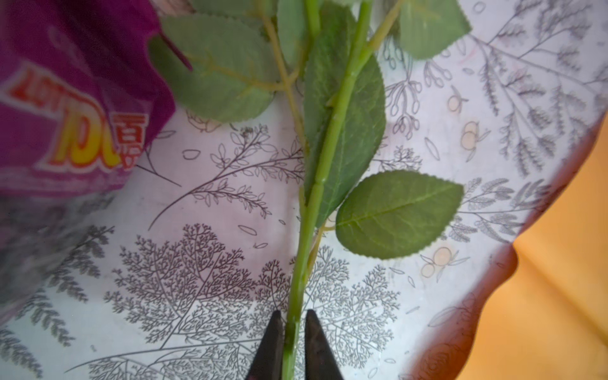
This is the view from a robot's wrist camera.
**Question:** Work out how far the surface at column 271, row 37 is from the camera's viewpoint. Use inches. Spell it out.
**Answer:** three inches

**Question:** What's the distance to the surface at column 351, row 348 from the camera position, in inches? Spell it out.
**Answer:** five inches

**Question:** Which of these two is further from the camera: the crinkly purple packet, the surface at column 421, row 140?
**Answer:** the surface at column 421, row 140

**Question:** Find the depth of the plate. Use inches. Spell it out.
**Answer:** no plate visible

